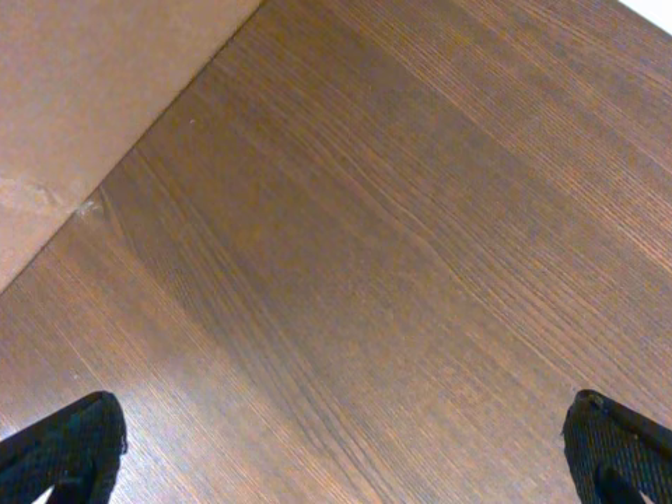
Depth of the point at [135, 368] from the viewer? 0.395 m.
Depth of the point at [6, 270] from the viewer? 0.415 m.
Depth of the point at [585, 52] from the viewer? 0.353 m.
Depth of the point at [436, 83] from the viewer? 0.375 m.
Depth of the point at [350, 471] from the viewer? 0.348 m.
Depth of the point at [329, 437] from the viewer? 0.354 m.
